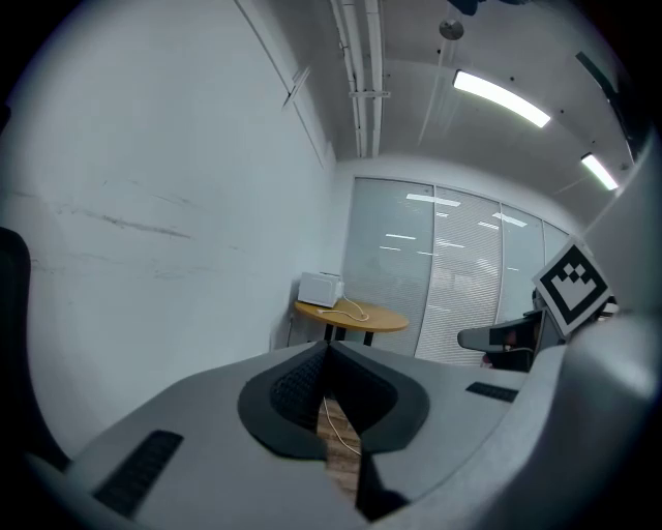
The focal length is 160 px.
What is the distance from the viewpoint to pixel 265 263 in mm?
862

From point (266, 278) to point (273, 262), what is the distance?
0.12 m

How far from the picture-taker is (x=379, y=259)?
5.883 feet

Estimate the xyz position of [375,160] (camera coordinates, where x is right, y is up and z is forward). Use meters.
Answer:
(0.647, 1.459, 1.880)

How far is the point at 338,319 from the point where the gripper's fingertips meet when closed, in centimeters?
86.8

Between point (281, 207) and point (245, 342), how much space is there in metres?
0.83

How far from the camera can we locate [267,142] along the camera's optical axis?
2.195ft

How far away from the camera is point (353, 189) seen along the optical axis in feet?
6.34

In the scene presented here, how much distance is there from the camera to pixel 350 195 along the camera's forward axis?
190.9 centimetres

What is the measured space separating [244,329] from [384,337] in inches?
61.24

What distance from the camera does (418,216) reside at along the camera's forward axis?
1722 mm

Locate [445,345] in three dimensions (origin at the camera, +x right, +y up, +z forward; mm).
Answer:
(1409, -968, 1518)

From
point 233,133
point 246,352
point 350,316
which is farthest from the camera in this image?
point 350,316

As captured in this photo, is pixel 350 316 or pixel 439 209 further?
pixel 439 209

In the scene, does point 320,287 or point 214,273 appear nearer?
point 214,273

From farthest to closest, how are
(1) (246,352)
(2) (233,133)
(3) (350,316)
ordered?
(3) (350,316) > (1) (246,352) > (2) (233,133)

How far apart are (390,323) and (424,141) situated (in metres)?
2.58

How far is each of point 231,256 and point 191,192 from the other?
30.3 cm

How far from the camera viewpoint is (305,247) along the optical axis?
1388 mm

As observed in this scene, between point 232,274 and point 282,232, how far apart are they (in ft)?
1.53

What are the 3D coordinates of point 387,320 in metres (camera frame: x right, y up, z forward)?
(0.425, -0.402, 1.070)

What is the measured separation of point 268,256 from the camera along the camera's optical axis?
88.0 cm

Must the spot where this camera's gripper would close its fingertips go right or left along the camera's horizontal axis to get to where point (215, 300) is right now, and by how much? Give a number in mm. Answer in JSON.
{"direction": "left", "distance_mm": 473}

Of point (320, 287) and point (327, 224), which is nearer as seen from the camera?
point (320, 287)

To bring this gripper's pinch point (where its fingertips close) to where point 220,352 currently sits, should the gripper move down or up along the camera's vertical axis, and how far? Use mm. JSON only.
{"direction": "down", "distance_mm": 342}

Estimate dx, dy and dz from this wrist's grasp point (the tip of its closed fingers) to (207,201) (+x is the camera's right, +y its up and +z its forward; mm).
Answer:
(-446, 286, 343)

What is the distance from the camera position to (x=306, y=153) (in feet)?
3.61
